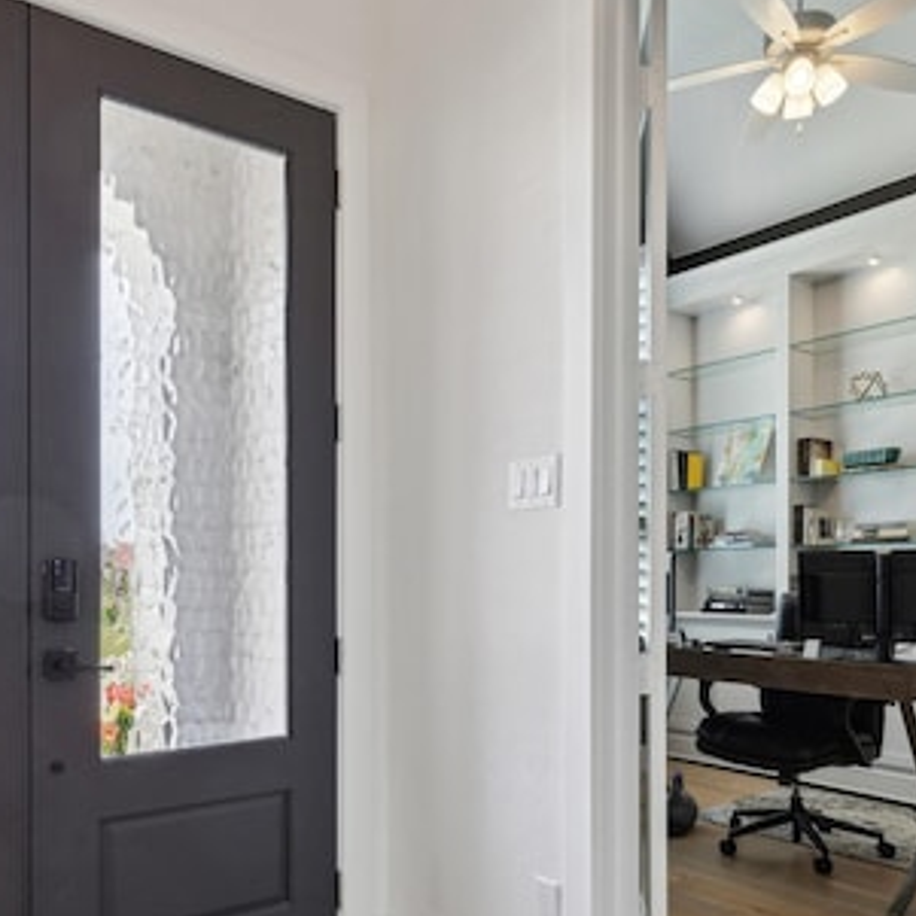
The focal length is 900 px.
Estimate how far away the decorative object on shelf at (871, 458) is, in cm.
461.3
